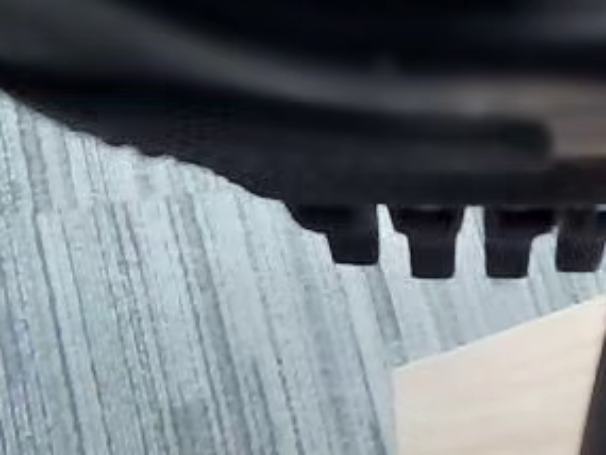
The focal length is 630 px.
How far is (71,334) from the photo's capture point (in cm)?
47.2

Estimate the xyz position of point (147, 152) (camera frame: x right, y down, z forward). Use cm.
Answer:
(-1.6, -0.7, 7.5)

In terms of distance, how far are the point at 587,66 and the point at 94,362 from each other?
465 millimetres

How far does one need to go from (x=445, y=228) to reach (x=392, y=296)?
1.359 ft

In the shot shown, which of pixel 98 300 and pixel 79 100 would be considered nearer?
pixel 79 100

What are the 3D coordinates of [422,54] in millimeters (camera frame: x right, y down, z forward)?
(8, -12, 45)

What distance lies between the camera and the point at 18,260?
0.483m

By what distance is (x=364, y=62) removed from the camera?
47 mm

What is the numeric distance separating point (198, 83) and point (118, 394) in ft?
1.457

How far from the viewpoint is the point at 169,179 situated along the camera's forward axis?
0.515 metres

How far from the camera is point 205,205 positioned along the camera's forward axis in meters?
0.513

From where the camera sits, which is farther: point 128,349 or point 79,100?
point 128,349

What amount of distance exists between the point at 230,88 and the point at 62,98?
16 mm

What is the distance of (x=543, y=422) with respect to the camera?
0.789ft

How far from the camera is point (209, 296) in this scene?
0.492m

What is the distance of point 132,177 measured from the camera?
51.2cm

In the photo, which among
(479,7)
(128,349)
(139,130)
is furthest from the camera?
(128,349)

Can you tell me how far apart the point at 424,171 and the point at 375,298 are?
1.497ft

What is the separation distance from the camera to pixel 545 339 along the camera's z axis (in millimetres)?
243

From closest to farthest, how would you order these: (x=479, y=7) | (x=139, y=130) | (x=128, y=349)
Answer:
(x=479, y=7)
(x=139, y=130)
(x=128, y=349)

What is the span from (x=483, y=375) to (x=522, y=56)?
0.920ft

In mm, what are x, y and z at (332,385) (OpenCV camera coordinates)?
(21, 123, 485)
